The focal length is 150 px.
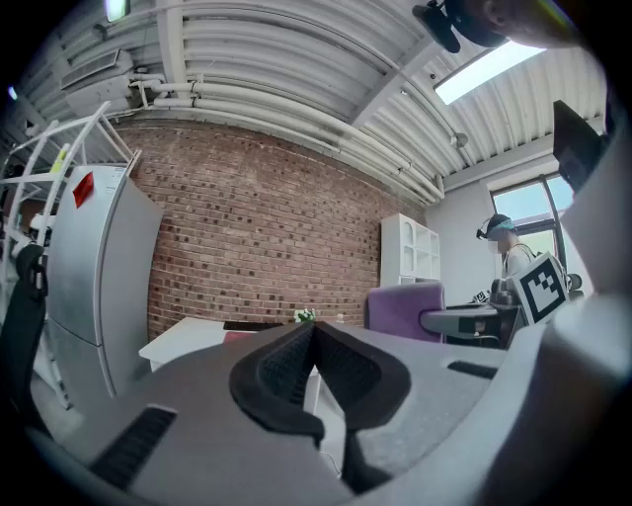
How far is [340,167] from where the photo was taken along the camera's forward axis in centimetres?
162.7

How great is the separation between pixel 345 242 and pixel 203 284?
1313 millimetres

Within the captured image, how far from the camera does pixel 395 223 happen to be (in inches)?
59.52

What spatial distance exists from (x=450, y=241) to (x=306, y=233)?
2.375 metres

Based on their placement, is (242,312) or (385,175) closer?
(242,312)

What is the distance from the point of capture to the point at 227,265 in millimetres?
1041

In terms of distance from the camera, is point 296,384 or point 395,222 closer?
point 296,384

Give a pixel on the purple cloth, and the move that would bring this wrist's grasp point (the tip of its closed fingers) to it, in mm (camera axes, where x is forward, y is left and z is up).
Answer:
(405, 306), offset (82, -126, -28)

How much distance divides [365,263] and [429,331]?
149.9cm

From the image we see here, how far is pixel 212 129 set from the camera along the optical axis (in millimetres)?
1047

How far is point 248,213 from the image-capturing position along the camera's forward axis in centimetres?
114.7

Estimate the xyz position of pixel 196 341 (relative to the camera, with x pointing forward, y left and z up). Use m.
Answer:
(0.594, 0.626, -0.479)

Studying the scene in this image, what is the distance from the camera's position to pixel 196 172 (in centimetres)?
97.9

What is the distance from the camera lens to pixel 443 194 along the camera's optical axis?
1.916m

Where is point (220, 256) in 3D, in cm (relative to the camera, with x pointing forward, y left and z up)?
(102.6, 71.1, -4.0)

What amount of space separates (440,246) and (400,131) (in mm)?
1891

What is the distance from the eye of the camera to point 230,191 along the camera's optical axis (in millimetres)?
1099

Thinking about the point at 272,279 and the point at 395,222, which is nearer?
the point at 272,279
